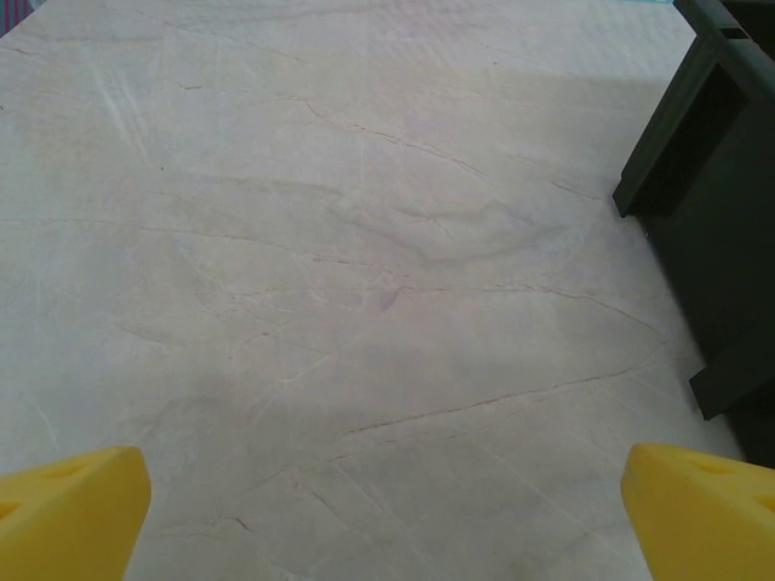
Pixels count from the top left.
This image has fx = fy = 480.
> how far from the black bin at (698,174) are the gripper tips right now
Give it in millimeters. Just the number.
156
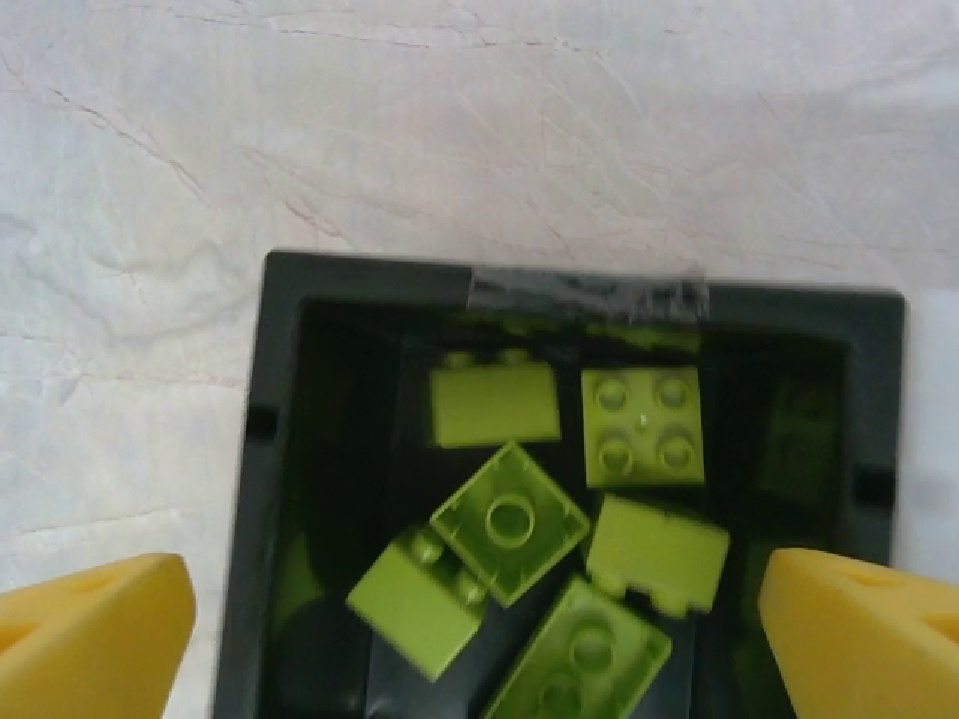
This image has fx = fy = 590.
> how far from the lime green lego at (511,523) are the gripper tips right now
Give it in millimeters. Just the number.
70
